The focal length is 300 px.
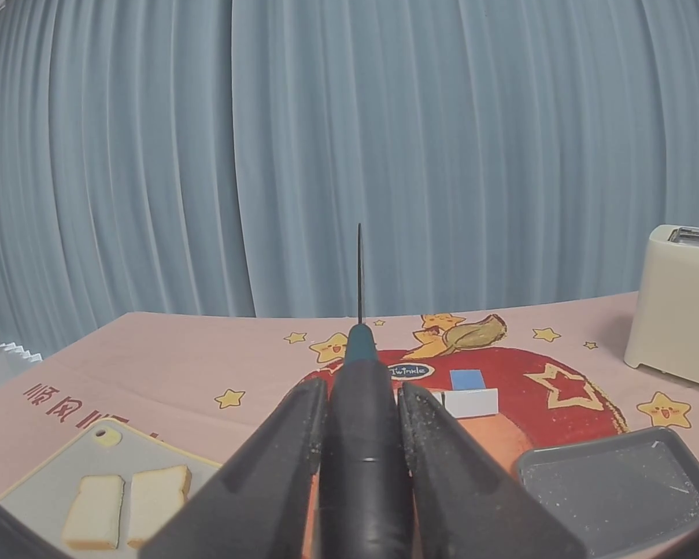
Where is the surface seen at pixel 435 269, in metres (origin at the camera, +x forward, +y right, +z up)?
(0.996, 0.291, 0.030)

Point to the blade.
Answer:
[359, 273]

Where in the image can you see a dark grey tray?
(616, 489)

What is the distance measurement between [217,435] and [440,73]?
3.423 ft

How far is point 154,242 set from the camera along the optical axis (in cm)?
114.4

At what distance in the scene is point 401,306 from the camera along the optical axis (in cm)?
106.7

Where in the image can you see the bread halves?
(96,511)

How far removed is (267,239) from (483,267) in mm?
750

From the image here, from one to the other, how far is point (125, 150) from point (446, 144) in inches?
52.11

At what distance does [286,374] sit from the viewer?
39.4 centimetres

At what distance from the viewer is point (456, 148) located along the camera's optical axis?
2.817 ft

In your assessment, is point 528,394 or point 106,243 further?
point 106,243

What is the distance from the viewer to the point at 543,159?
81.5 cm

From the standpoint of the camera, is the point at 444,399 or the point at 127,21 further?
the point at 127,21

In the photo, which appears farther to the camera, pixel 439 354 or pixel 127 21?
pixel 127 21

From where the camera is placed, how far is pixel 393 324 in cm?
50.2

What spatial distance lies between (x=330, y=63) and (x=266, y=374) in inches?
38.09

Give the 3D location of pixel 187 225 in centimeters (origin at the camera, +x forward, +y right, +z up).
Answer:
(107.6, -63.0, 19.5)

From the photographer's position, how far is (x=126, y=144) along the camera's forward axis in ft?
3.460

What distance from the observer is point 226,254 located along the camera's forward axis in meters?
1.064
